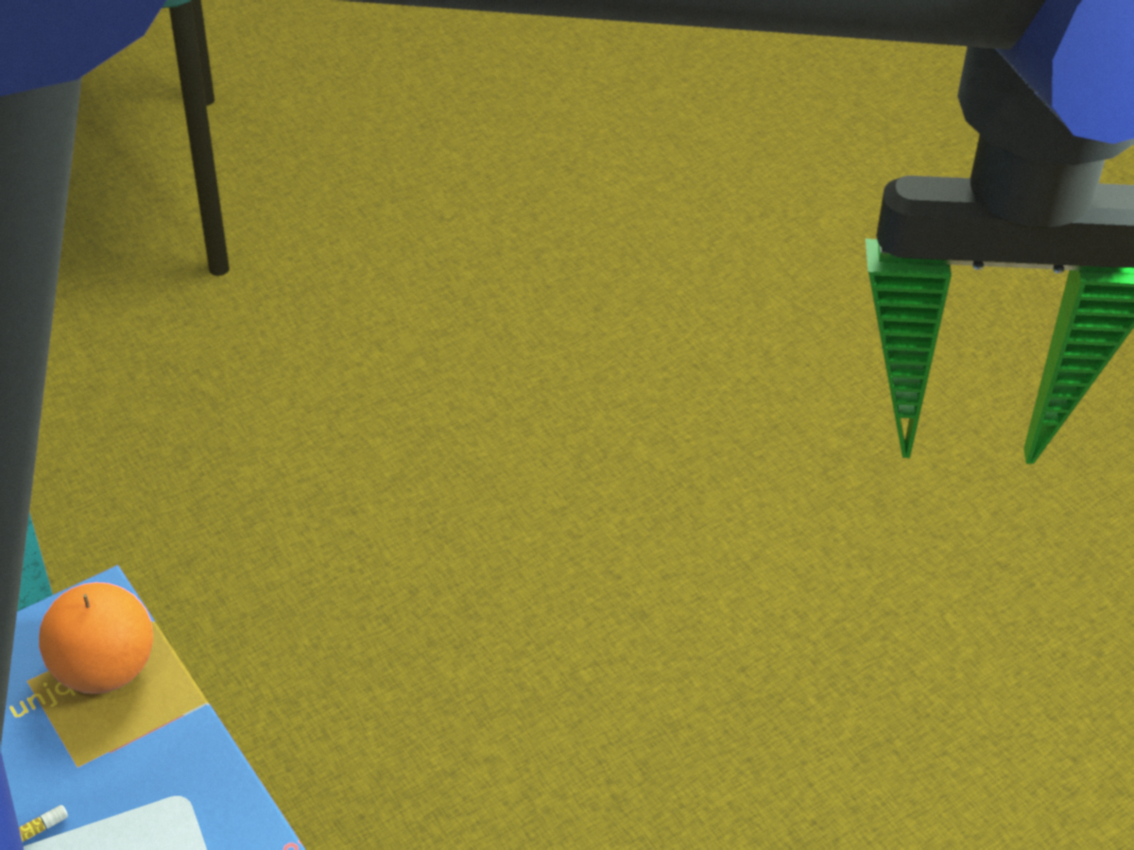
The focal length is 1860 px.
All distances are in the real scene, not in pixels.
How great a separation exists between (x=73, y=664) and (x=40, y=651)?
0.095 ft

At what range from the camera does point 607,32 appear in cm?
293.0

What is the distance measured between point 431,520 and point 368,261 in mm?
476

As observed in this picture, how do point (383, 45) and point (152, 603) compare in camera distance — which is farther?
point (383, 45)

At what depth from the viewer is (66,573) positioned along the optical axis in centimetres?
216.4

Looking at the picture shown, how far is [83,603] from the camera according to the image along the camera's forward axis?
1.03 meters

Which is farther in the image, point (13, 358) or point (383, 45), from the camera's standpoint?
point (383, 45)

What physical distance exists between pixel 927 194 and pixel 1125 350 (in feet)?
5.89

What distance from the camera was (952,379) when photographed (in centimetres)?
242.2

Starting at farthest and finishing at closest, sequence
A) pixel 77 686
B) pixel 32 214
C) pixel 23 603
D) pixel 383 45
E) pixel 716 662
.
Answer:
pixel 383 45, pixel 716 662, pixel 23 603, pixel 77 686, pixel 32 214

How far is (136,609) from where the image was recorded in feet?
3.42

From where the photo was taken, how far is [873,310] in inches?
98.75

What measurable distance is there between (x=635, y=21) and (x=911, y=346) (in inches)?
11.25

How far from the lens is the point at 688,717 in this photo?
2050mm

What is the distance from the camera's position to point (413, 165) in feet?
8.83

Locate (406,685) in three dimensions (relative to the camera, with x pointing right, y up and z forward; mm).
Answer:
(-178, -290, 2070)

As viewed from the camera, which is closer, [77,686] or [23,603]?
[77,686]

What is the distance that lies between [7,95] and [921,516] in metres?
1.85

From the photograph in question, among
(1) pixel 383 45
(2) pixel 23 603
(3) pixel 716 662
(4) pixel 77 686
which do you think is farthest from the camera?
(1) pixel 383 45

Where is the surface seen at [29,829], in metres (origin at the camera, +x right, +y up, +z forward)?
(-0.286, -0.215, 0.989)

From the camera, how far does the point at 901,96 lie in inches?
111.66

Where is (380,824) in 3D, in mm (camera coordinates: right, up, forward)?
(-195, -419, 1948)

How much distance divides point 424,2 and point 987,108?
0.856 feet
